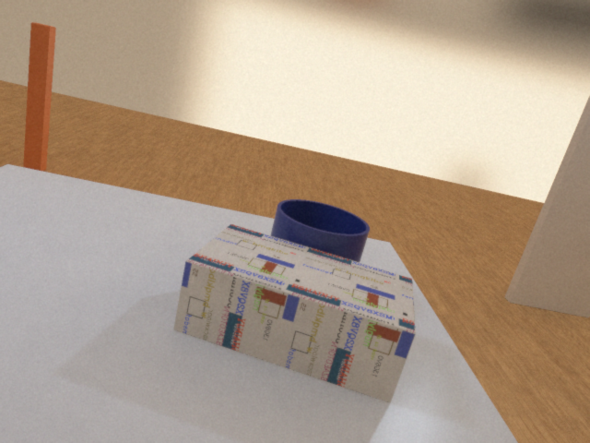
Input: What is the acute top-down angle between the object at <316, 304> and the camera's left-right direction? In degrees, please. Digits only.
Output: 12
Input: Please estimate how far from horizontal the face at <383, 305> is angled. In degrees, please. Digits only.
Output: 0
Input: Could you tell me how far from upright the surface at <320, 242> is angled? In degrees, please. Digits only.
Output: 0
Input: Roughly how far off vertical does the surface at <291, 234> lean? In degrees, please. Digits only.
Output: 0
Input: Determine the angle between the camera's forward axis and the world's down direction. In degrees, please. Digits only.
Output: 72
